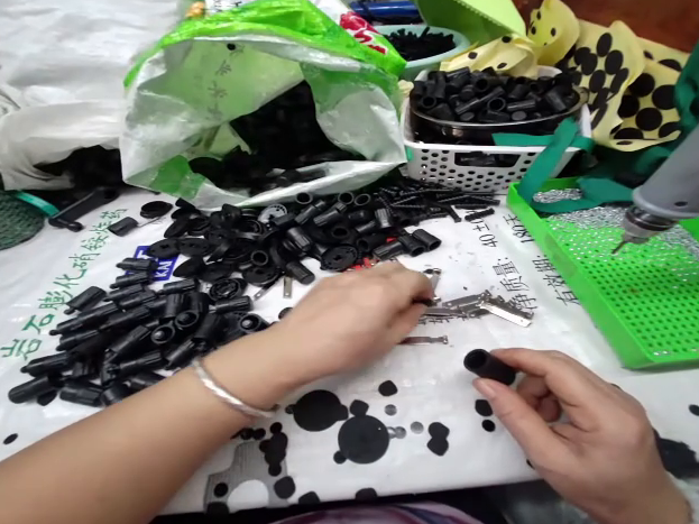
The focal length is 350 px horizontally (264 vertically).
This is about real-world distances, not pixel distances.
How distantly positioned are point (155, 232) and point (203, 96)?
0.771 feet

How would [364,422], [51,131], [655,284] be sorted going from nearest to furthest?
[364,422]
[655,284]
[51,131]

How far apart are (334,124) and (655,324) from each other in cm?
37.1

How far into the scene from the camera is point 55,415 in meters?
0.298

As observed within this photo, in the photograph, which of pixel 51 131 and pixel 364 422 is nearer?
pixel 364 422

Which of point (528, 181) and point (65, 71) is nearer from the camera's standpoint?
point (528, 181)

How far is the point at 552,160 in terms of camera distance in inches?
12.21

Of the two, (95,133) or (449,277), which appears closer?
(449,277)

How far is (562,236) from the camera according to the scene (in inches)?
13.54

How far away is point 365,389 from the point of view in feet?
0.908

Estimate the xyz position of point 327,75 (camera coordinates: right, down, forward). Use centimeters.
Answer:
(-1.9, -21.4, 27.8)

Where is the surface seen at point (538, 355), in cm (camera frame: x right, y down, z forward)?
(11.2, 7.2, 21.5)

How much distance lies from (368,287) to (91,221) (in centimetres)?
43.3

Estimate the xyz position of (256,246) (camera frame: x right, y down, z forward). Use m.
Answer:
(-0.097, -0.024, 0.368)

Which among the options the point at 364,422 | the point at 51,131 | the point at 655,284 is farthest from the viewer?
the point at 51,131

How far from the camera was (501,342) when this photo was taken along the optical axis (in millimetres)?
289

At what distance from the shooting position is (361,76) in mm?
288

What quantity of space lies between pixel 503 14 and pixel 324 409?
61.6 cm

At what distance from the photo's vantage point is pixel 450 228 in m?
0.380

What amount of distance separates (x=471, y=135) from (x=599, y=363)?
1.117ft

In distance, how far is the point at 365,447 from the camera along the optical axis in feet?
0.823

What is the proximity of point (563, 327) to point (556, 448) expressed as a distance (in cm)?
13.1

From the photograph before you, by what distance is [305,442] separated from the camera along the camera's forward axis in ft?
0.840
